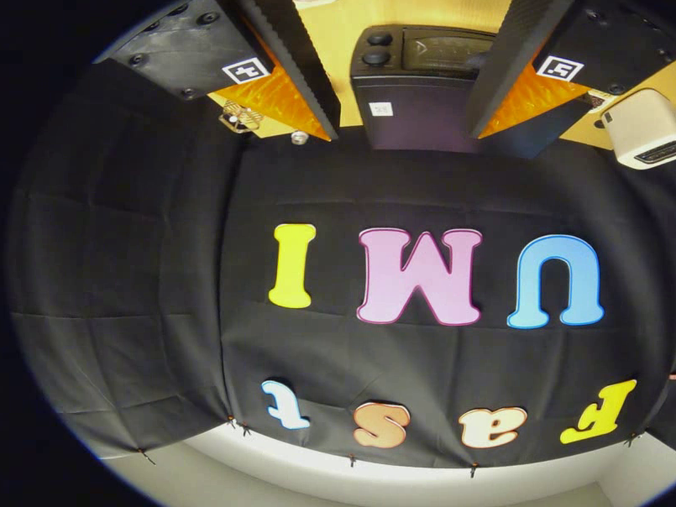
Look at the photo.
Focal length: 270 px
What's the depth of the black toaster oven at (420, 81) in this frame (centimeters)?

25.7

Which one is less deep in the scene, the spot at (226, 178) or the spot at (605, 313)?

spot at (605, 313)

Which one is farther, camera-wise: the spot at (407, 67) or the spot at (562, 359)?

spot at (562, 359)

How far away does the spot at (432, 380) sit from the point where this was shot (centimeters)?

74.0

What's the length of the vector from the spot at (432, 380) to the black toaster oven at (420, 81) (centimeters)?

87.0

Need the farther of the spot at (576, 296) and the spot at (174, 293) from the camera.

spot at (174, 293)

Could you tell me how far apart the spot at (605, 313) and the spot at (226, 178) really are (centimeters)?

148.2

